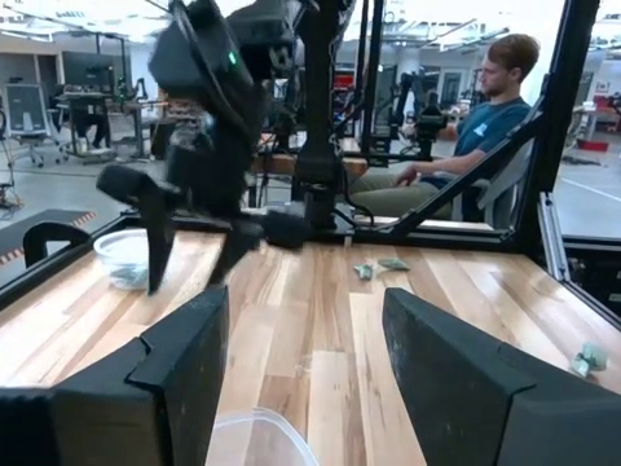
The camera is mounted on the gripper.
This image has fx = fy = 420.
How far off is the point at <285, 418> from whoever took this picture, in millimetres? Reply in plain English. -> The distance from the camera to the point at <285, 418> is 351 millimetres.
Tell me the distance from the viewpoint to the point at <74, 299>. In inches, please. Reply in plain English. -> The point at <74, 299> appears at a camera distance of 19.9 inches.
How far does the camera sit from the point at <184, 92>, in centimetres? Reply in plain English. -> The point at <184, 92> lies at roughly 31.1 centimetres from the camera.
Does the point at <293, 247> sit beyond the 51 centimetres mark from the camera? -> No
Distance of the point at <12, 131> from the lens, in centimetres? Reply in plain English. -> The range from the camera to the point at <12, 131> is 405.5 centimetres.
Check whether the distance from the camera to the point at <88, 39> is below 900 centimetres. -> Yes
